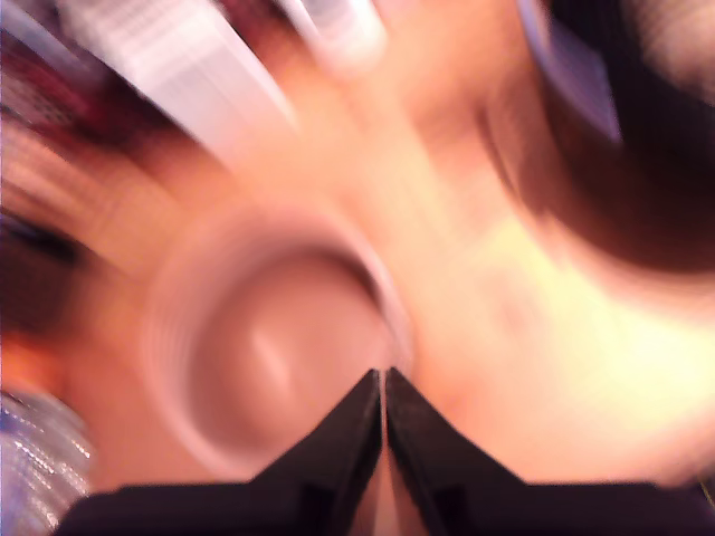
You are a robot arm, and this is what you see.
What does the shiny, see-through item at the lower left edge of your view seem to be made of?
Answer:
It seems to be made of clear plastic.
In terms of distance from the camera, does pixel x=627, y=132 exceed pixel x=375, y=108?
Answer:
no
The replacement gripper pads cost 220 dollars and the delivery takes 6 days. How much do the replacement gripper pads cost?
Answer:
The replacement gripper pads cost 220 dollars.
Is pixel x=520, y=146 or is pixel x=686, y=372 the farther one from the camera?
Answer:
pixel x=520, y=146
Does the camera see pixel x=412, y=449 from a shorter distance than the spot at x=279, y=341?
Answer:
yes
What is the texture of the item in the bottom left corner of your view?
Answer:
It looks bumpy or crinkled, with many small bright glints.
How far are pixel x=520, y=146 and the spot at x=279, y=341 from each other?
Answer:
roughly 9.4 inches
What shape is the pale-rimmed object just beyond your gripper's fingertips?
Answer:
It is round.
